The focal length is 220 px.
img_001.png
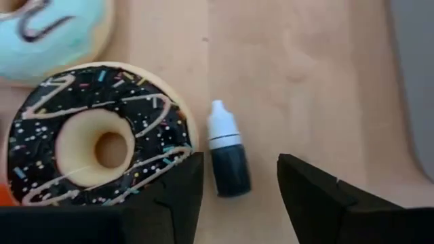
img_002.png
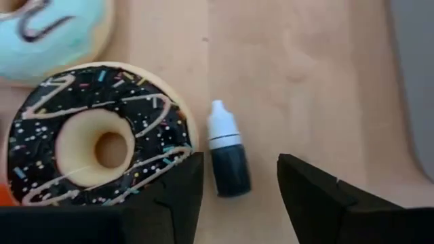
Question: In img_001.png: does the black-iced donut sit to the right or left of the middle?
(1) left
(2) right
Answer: 1

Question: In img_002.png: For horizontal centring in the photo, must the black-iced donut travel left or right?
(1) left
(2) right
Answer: 2

